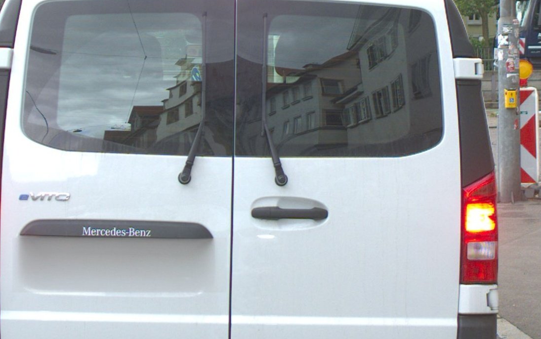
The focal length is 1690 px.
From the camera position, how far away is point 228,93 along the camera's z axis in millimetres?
5401

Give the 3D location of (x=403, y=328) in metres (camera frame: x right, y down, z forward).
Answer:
(0.43, 0.51, 5.52)

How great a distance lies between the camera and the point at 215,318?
546cm

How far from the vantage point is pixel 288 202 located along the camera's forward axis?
17.9ft

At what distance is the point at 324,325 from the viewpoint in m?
5.51

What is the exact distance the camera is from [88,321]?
5447 millimetres

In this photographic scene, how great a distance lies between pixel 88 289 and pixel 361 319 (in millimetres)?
891

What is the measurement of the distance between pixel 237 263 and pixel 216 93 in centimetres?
55

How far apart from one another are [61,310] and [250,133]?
820mm

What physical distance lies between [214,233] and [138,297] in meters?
0.32

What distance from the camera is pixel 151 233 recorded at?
5.44 metres

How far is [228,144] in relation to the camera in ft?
17.8

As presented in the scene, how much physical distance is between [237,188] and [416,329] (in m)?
0.74

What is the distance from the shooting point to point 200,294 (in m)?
5.44

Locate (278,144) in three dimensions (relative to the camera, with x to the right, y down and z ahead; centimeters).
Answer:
(2, -8, 542)

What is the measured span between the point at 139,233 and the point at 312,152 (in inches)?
24.3

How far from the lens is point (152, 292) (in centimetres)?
541

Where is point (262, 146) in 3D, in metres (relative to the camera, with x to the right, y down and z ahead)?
(-0.03, -0.08, 5.49)
